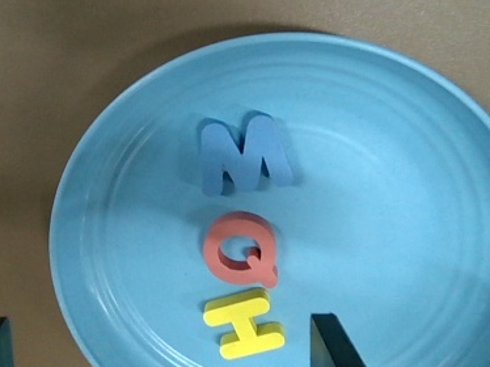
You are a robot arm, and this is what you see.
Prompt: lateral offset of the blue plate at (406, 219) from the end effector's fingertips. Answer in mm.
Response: right: 102 millimetres

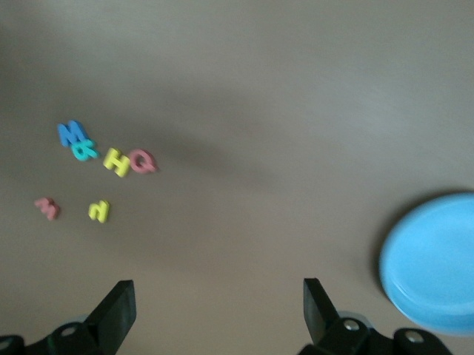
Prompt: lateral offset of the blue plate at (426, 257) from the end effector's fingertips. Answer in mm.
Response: right: 269 millimetres

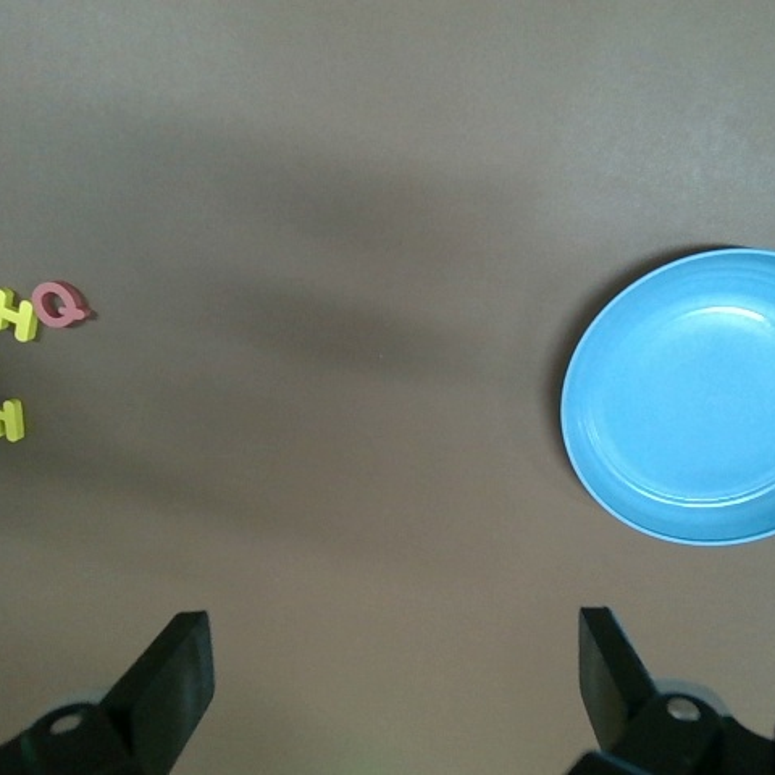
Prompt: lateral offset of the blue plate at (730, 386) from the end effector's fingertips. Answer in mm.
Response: right: 203 millimetres

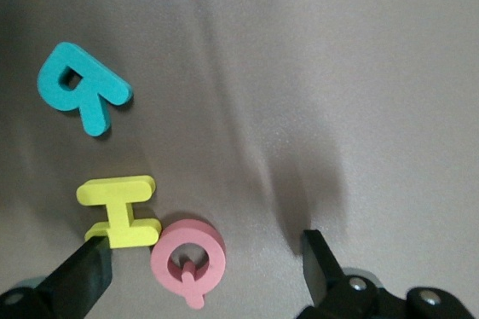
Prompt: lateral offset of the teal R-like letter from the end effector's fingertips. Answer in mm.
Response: left: 40 millimetres

